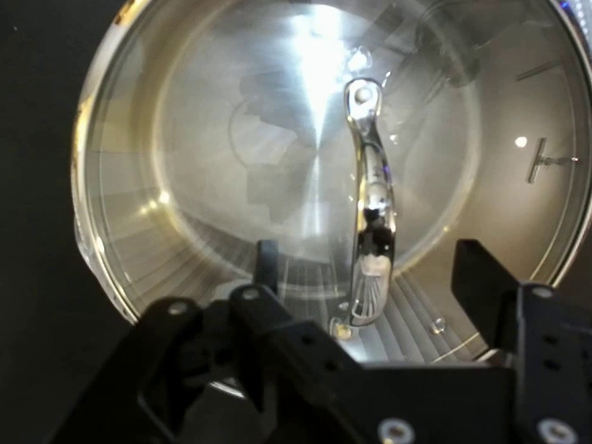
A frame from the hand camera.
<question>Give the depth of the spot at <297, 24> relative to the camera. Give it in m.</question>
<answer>0.282 m.</answer>
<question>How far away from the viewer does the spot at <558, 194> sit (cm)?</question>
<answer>24.0 cm.</answer>
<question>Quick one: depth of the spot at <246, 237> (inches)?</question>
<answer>12.5 in.</answer>
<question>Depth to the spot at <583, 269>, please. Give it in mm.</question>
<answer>378 mm.</answer>
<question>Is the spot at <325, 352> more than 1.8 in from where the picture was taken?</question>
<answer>Yes.</answer>
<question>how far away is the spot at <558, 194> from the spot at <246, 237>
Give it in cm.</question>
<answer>19.0 cm.</answer>
